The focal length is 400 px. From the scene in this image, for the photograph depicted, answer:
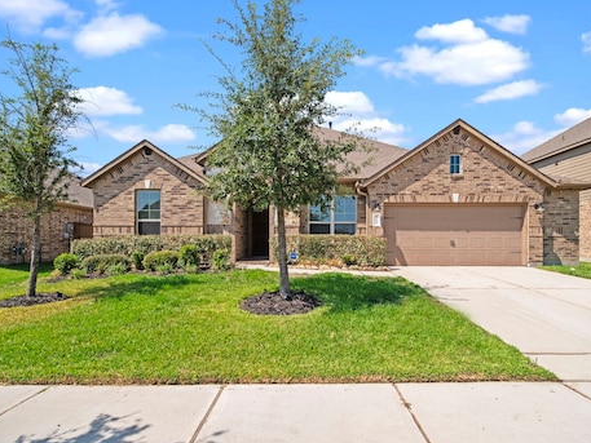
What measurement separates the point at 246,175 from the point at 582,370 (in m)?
5.49

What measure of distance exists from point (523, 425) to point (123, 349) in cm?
476

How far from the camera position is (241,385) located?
14.1 ft

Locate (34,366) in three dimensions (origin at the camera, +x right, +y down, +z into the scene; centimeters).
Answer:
(-319, 177, 489)

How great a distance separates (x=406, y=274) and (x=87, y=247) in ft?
34.7

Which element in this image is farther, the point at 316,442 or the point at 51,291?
the point at 51,291

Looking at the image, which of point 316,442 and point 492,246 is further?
point 492,246

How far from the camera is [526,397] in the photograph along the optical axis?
3894mm

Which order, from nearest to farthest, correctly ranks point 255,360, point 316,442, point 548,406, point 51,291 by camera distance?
point 316,442 → point 548,406 → point 255,360 → point 51,291

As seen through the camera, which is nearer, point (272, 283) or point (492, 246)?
point (272, 283)

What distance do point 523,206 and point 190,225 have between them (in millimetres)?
12282

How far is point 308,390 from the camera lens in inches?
162

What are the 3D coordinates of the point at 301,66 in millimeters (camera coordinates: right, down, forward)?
(123, -2779, 7243)

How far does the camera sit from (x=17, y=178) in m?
8.32

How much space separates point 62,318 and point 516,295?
364 inches

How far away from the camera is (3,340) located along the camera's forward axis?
19.0 feet

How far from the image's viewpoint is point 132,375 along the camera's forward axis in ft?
14.8

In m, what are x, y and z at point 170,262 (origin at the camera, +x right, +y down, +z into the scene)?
(-3.83, 1.27, 12.25)

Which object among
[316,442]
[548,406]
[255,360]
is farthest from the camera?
[255,360]

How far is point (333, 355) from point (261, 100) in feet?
15.0

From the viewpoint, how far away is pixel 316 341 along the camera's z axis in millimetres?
5589

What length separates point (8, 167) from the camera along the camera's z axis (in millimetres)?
8212

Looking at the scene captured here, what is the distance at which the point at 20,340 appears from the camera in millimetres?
5782
